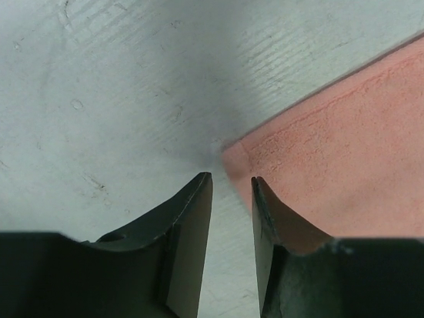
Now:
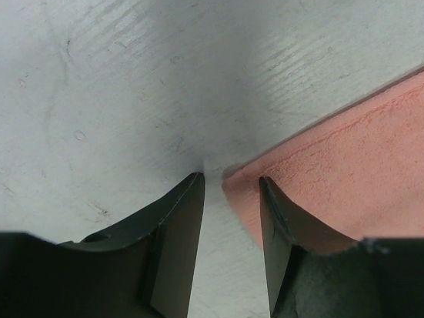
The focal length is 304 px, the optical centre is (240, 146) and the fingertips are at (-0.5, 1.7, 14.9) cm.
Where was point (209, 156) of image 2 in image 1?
[208, 127]
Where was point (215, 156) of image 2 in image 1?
[214, 127]
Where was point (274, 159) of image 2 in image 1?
[273, 129]
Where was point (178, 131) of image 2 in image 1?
[177, 100]
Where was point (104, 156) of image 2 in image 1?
[101, 127]
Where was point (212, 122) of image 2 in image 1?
[212, 91]
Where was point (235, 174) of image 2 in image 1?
[234, 145]
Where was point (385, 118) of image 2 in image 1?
[381, 87]
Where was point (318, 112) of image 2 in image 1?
[317, 81]
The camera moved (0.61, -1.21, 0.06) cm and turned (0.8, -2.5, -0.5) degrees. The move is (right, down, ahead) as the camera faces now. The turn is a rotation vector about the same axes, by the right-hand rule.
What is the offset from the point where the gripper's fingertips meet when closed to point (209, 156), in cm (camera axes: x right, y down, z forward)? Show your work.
Same point in image 1: (208, 127)
Lens distortion: small
With the camera's turn undone = (208, 127) rotated by (-0.8, 2.5, 0.5) degrees = (222, 131)
Disparity in y = 131 - 156 = -25 px
Pixels from centre = 131 - 146 = -15 px
Depth = (focal length · move down - pixels from centre · move ahead) / disparity = (304 · (-1.21) - (-15) · 0.06) / (-25) = (-367.84 - (-0.9)) / (-25) = -366.94 / (-25) = 14.7 cm
Right of the camera = (x - centre x) · depth / focal length = (209 - 240) · 14.7 / 304 = -1.5 cm
Down from the camera = (y - centre y) · depth / focal length = (156 - 146) · 14.7 / 304 = 0.5 cm
Offset = (right, down, depth) - fingertips = (-1.5, 0.5, 14.7) - (-0.5, 1.7, 14.9) = (-1.0, -1.2, -0.2) cm
Would closing now pinch that exact spot? maybe
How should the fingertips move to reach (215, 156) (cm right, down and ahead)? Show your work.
Same point in image 1: (214, 127)
Lens distortion: small
With the camera's turn undone = (214, 127) rotated by (-0.8, 2.5, 0.5) degrees = (227, 131)
Disparity in y = 131 - 156 = -25 px
Pixels from centre = 131 - 146 = -15 px
Depth = (focal length · move down - pixels from centre · move ahead) / disparity = (304 · (-1.21) - (-15) · 0.06) / (-25) = (-367.84 - (-0.9)) / (-25) = -366.94 / (-25) = 14.7 cm
Right of the camera = (x - centre x) · depth / focal length = (215 - 240) · 14.7 / 304 = -1.2 cm
Down from the camera = (y - centre y) · depth / focal length = (156 - 146) · 14.7 / 304 = 0.5 cm
Offset = (right, down, depth) - fingertips = (-1.2, 0.5, 14.7) - (-0.5, 1.7, 14.9) = (-0.7, -1.2, -0.2) cm
Would closing now pinch that exact spot? maybe
